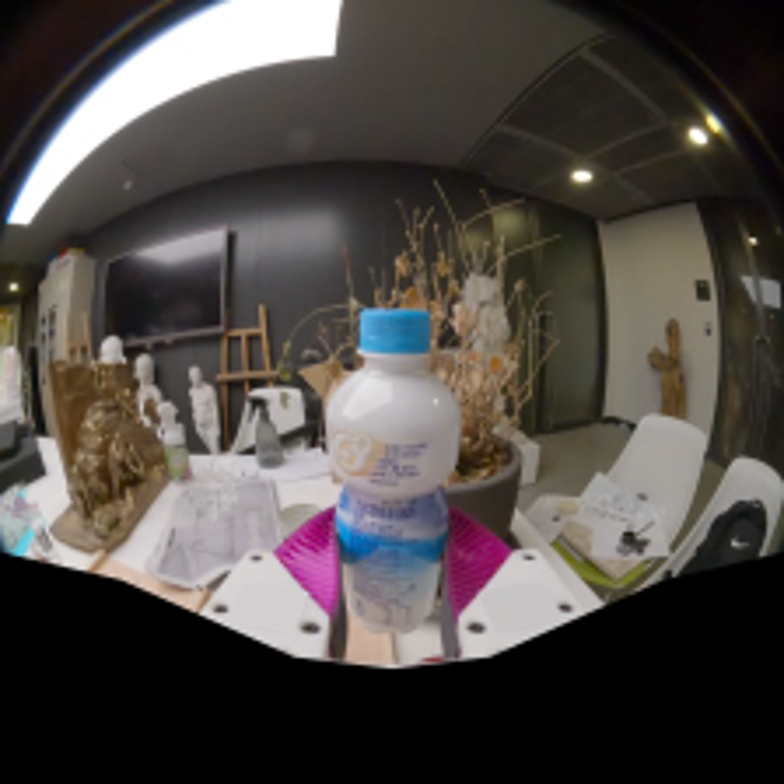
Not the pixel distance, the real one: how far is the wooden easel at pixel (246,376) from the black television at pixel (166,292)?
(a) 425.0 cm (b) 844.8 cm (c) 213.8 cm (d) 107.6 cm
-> (d)
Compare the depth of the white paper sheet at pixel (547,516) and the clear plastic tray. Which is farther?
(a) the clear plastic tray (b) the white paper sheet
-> (b)
